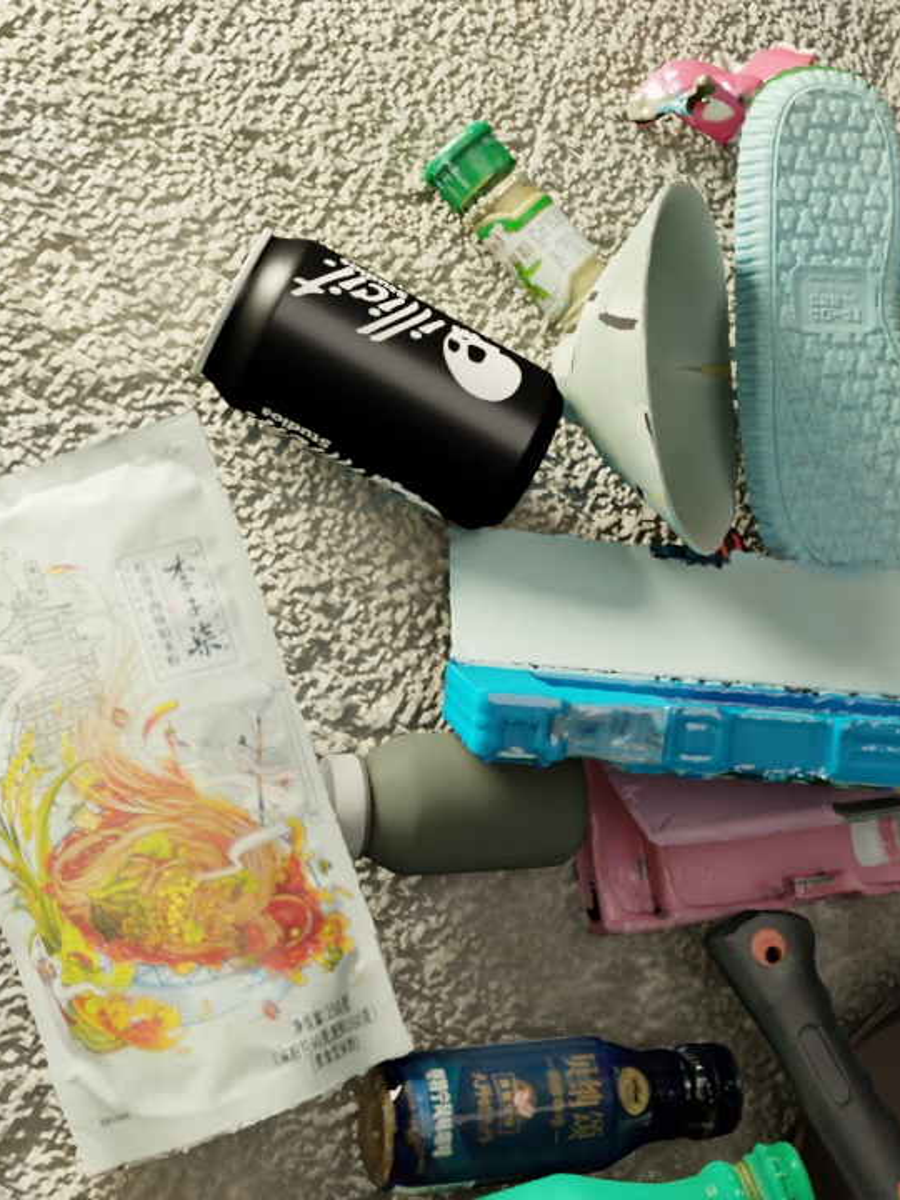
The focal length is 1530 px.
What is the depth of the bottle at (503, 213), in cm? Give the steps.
Edges: (448, 143), (586, 300)
True span ≈ 10.1 cm
Span in the image = √((586 - 448)² + (300 - 143)²) = 209 px
Distance = focal length × true span / span in the image = 1530 × 10.1 / 209 = 73.9 cm
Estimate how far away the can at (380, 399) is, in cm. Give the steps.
Edges: (226, 301), (539, 467)
True span ≈ 15.5 cm
Span in the image = √((539 - 226)² + (467 - 301)²) = 354 px
Distance = focal length × true span / span in the image = 1530 × 15.5 / 354 = 67.0 cm
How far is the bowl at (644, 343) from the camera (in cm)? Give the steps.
Edges: (677, 180), (705, 554)
True span ≈ 17.5 cm
Span in the image = √((705 - 677)² + (554 - 180)²) = 375 px
Distance = focal length × true span / span in the image = 1530 × 17.5 / 375 = 71.4 cm
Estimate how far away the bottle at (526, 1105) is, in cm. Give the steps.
Edges: (358, 1130), (740, 1083)
True span ≈ 16.1 cm
Span in the image = √((740 - 358)² + (1130 - 1083)²) = 385 px
Distance = focal length × true span / span in the image = 1530 × 16.1 / 385 = 64.0 cm
